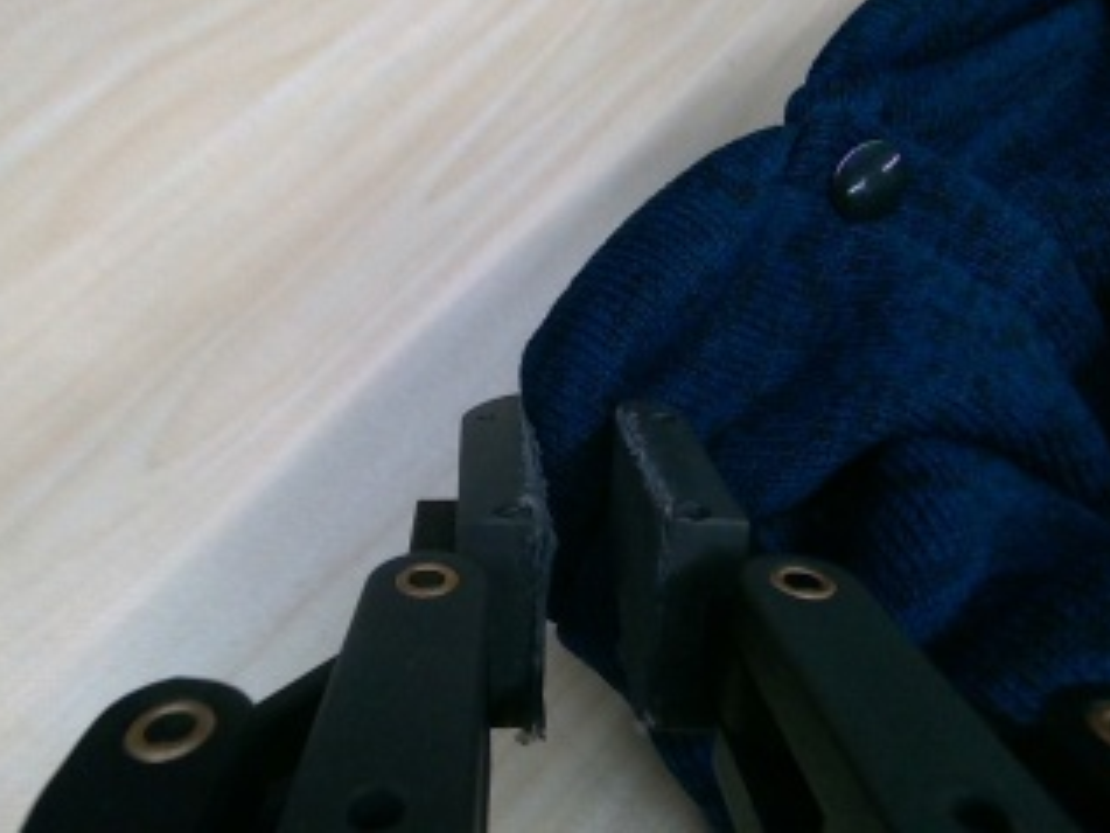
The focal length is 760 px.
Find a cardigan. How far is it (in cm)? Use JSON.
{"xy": [894, 344], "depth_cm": 10.6}
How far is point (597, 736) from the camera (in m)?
0.16
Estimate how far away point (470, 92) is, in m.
0.22
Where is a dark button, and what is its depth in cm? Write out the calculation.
Location: (870, 180)
Endpoints: (839, 209), (896, 152)
Apparent size = √((896 - 839)² + (209 - 152)²) = 81 px
Actual size ≈ 1.2 cm
Distance from the camera = focal length × actual size / apparent size = 760 × 1.2 / 81 = 11.3 cm
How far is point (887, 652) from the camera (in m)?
0.06
